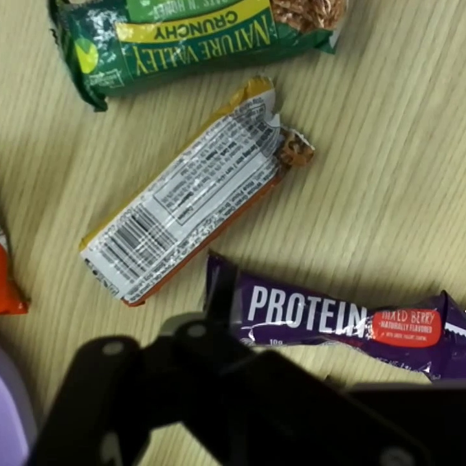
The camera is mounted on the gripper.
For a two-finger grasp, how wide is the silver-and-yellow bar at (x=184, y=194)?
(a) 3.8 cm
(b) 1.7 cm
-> a
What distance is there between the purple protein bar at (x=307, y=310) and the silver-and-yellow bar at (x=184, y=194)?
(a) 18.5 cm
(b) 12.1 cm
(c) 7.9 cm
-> c
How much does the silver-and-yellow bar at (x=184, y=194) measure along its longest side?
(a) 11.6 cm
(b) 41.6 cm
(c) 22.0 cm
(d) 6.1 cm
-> a
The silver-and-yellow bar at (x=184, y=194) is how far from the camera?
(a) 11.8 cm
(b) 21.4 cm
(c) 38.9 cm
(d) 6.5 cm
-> b
